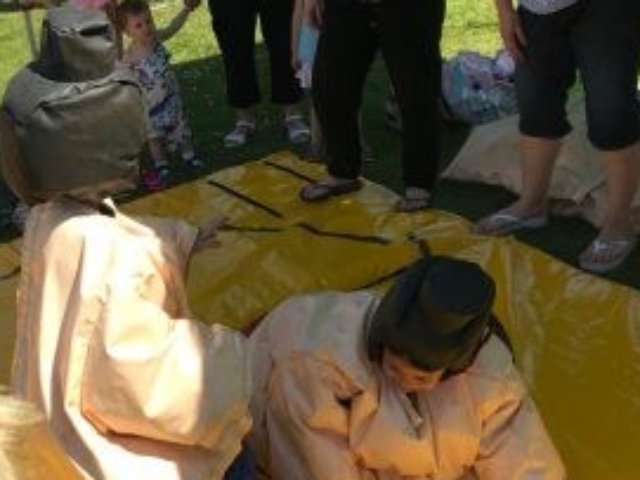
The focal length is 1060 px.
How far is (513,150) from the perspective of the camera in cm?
508

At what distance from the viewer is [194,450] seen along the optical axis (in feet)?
7.91

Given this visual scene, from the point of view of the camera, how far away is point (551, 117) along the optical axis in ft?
14.5

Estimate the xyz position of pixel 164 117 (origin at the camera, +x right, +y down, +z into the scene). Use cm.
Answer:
(-81, -64, 550)

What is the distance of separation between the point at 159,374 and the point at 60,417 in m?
0.25

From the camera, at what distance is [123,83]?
2.29 meters

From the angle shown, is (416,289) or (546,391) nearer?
(416,289)

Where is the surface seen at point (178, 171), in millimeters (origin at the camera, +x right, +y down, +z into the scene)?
(-754, -365, 5608)

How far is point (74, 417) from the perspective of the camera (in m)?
2.23

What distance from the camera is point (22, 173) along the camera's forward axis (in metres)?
2.26

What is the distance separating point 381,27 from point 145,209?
138 cm

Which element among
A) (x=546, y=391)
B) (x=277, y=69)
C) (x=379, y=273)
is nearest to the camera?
(x=546, y=391)

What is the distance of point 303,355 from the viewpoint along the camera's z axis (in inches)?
113

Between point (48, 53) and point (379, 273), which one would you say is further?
point (379, 273)

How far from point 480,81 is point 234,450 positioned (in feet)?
12.6

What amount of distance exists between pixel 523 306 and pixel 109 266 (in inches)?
90.0

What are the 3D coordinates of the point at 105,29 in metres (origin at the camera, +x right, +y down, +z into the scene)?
(-0.48, -0.47, 2.36)

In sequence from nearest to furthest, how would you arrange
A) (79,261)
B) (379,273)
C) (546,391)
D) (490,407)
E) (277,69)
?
(79,261) < (490,407) < (546,391) < (379,273) < (277,69)

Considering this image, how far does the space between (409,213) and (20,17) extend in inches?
231

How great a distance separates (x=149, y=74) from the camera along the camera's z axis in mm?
5332

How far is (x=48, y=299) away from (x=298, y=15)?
3425mm

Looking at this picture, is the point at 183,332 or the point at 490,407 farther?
the point at 490,407

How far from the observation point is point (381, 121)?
19.7 ft
